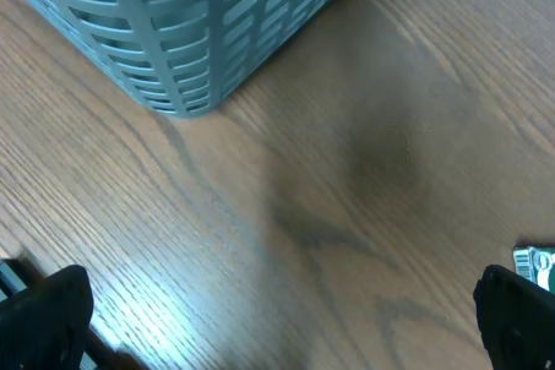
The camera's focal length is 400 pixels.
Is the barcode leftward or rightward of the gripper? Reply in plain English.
Looks like right.
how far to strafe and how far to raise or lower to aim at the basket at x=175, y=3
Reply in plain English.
You'd go 44mm left and 54mm up.
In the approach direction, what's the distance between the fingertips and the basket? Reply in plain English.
Still 108mm.
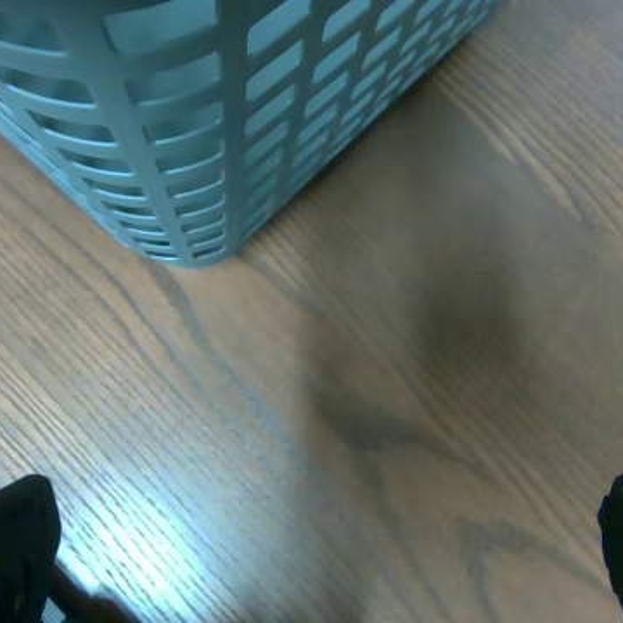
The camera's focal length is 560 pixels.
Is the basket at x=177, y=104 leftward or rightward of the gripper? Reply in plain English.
Looks like left.
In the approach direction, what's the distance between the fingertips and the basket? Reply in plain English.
Still 107mm.
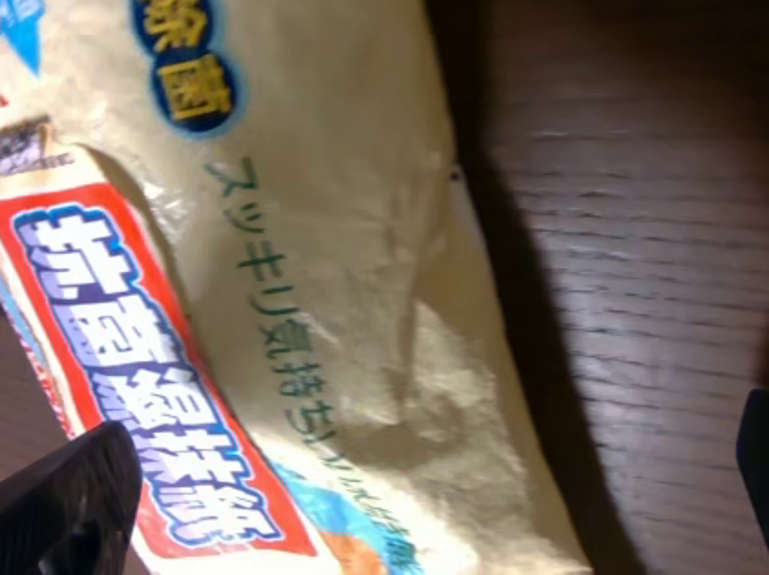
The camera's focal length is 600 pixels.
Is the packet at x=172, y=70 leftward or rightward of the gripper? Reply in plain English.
Looks like left.
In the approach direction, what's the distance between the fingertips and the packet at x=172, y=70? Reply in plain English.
Still 7mm.
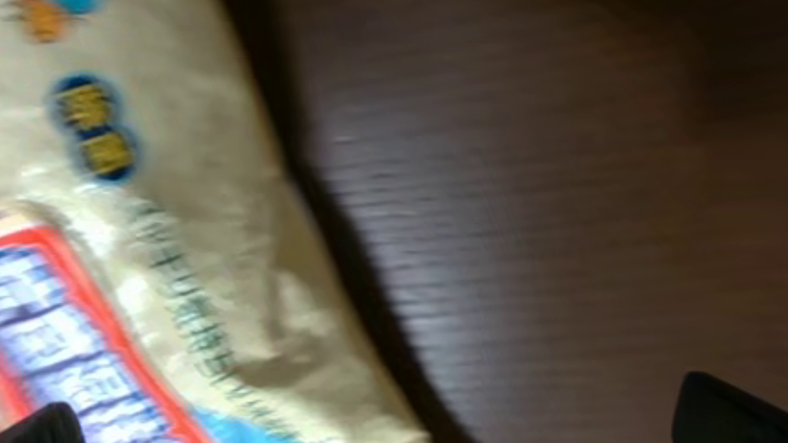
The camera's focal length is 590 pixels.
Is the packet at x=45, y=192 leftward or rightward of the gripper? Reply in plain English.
Looks like left.
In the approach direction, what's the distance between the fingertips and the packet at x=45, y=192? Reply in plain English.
Still 36mm.
